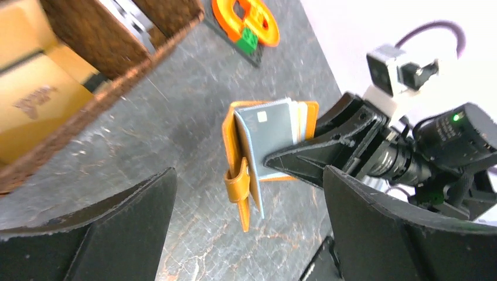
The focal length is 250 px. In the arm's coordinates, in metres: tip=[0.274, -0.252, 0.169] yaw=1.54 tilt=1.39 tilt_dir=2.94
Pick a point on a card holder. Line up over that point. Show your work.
Card holder: at (238, 181)
Spot straight below the gripper: (145, 209)
Error right in the image ≈ 0.023 m
Error up in the image ≈ 0.008 m
Image right, in the arm's axes = (cos(yaw), sin(yaw)) = (cos(1.54), sin(1.54)) = (0.031, 1.000)
Image up, in the arm's axes = (-sin(yaw), cos(yaw)) = (-1.000, 0.031)
Move = error right × image right + error up × image up = 0.023 × (0.031, 1.000) + 0.008 × (-1.000, 0.031) = (-0.007, 0.023) m
Goal = tip + move = (0.274, -0.252) + (-0.007, 0.023) = (0.267, -0.229) m
Distance to move = √((-0.007)² + 0.023²) = 0.024 m
Lined up to begin with (within 0.02 m)? 0.024 ≥ 0.02, so no
